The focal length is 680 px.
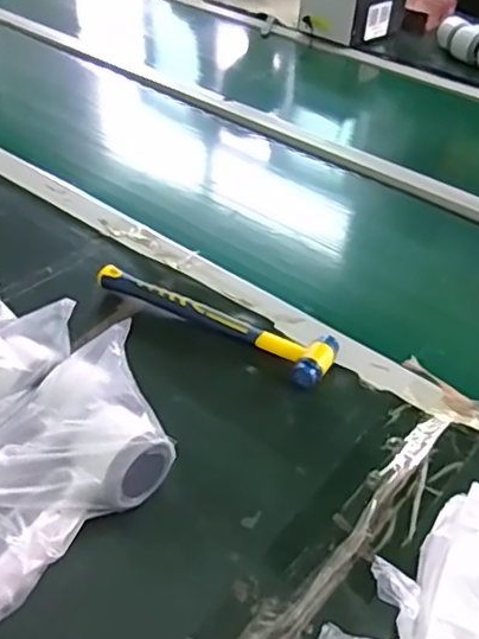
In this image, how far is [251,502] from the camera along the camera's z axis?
0.508 m

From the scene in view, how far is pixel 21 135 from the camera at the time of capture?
6.576ft

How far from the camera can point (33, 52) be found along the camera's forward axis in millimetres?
1869

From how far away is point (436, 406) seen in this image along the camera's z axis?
1.906 feet

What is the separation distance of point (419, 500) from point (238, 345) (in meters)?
0.211

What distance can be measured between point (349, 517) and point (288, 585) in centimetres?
7.1

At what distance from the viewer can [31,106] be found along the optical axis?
1.969m

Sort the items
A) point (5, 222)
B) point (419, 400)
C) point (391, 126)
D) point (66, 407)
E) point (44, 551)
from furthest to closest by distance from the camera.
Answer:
point (391, 126), point (5, 222), point (419, 400), point (66, 407), point (44, 551)

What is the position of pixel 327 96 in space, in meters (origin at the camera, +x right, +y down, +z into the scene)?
(0.179, -0.450, 1.371)

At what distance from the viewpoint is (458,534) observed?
1.362ft

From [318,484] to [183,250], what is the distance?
0.329 metres

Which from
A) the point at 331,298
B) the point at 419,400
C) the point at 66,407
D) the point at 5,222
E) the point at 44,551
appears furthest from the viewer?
the point at 5,222

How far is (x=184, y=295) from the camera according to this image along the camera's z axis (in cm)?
66.1

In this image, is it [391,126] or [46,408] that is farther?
[391,126]

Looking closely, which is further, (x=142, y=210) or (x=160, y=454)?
(x=142, y=210)

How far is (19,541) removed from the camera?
42.8 cm

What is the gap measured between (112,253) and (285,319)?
21.1cm

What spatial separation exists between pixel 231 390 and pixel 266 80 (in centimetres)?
175.7

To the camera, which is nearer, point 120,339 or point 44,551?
point 44,551

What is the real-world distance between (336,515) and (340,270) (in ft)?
1.028

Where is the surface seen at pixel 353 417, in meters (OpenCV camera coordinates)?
(0.096, 0.082, 0.566)

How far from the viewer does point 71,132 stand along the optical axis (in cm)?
208.8

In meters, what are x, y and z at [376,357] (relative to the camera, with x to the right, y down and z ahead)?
(0.126, 0.035, 0.625)
